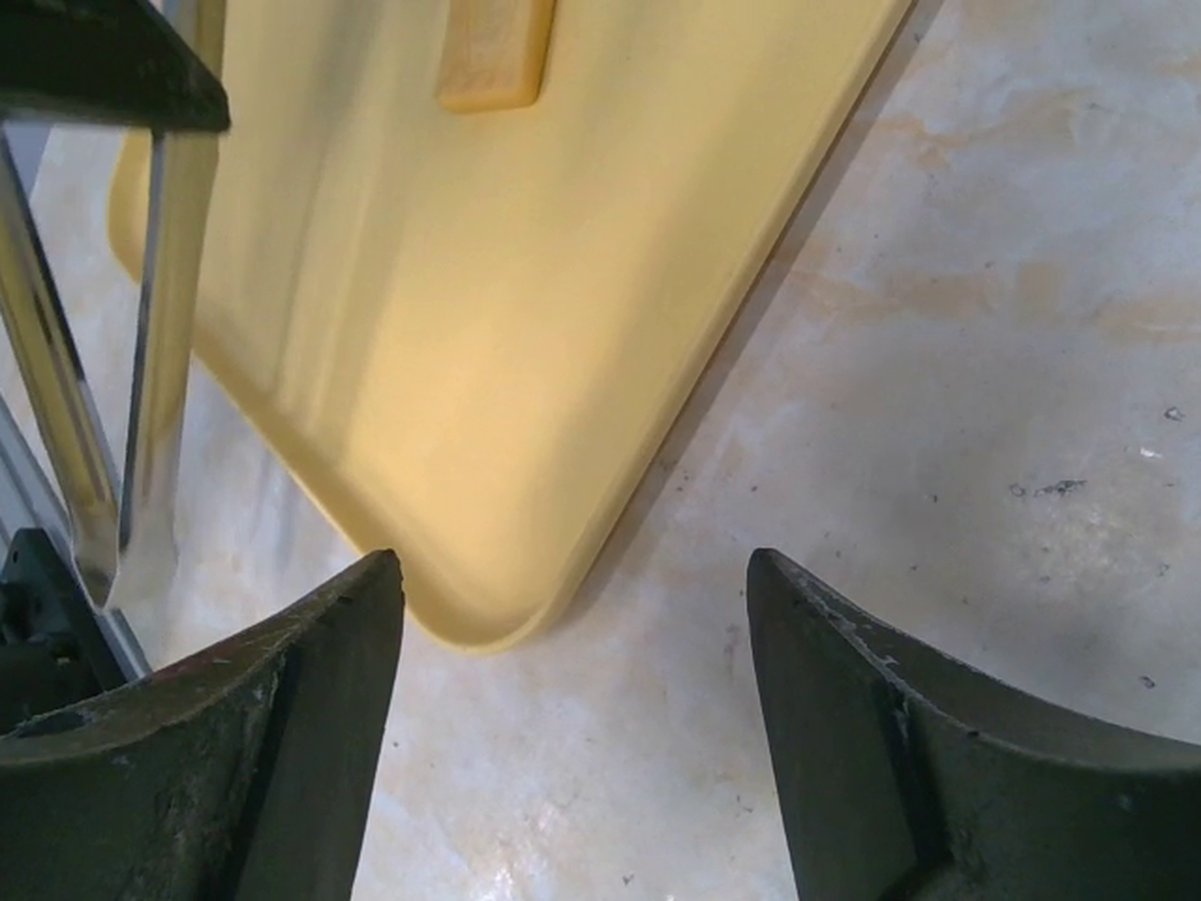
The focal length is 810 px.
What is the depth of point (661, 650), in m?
0.18
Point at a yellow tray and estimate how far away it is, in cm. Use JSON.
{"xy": [477, 276], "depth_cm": 22.7}
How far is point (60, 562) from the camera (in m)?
0.38
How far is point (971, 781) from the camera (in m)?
0.06
